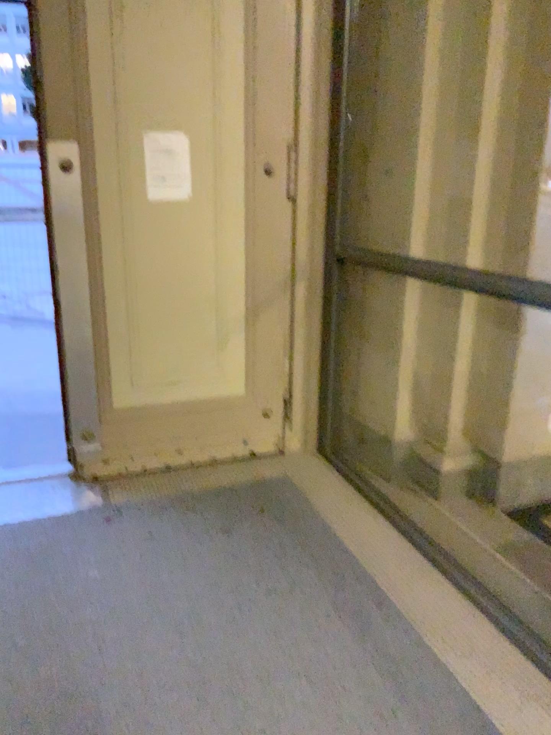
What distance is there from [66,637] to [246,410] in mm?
1467

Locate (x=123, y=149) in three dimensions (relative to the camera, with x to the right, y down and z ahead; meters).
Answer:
(-0.68, -0.94, 2.73)

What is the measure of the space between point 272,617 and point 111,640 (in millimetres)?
553

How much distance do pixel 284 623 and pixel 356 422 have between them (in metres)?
1.37

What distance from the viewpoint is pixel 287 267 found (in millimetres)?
3145

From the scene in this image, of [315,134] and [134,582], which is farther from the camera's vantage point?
[315,134]

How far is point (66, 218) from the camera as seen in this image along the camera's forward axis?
270 centimetres

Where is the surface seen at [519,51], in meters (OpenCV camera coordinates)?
(1.01, -1.27, 2.52)

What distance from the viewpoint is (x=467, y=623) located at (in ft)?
7.04

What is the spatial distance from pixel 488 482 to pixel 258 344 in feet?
4.29

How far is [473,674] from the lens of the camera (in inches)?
75.5

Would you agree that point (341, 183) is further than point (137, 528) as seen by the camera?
Yes

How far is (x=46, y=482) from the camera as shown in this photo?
314 cm

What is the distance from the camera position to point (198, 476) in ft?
10.4

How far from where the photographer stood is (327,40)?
2.89m

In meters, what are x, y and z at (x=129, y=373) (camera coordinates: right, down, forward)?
(-0.71, 0.07, 2.99)

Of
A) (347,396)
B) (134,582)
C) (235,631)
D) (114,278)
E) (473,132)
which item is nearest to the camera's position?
(235,631)

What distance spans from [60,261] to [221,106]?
1028 millimetres

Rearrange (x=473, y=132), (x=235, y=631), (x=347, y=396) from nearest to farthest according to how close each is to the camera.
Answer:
1. (x=235, y=631)
2. (x=473, y=132)
3. (x=347, y=396)

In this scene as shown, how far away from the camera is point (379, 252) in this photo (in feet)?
10.1

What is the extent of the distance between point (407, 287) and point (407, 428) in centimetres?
71

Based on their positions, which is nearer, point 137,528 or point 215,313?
point 137,528

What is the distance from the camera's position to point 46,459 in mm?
3398
